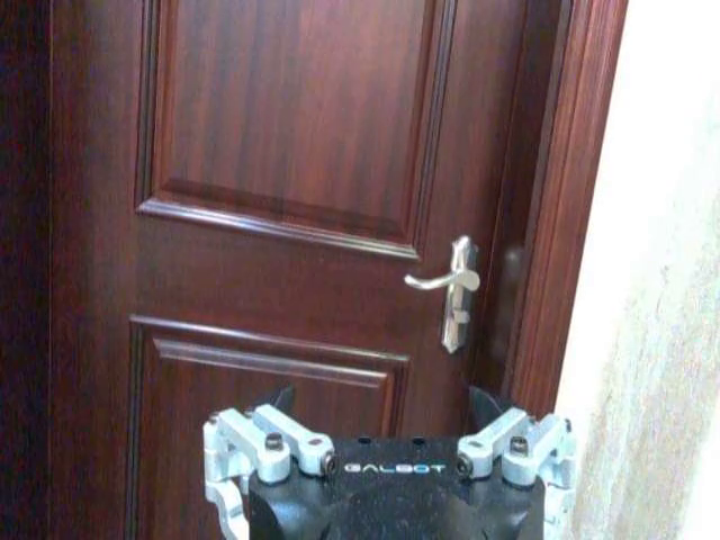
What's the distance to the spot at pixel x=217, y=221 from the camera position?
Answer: 57.9 centimeters
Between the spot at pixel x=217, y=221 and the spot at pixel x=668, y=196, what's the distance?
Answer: 68.3 centimeters
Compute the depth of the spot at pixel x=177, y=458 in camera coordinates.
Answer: 62.8 centimeters
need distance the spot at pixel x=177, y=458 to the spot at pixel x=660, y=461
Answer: 80.8 centimeters
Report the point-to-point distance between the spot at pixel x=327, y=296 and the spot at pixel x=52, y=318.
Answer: 43.8 centimeters
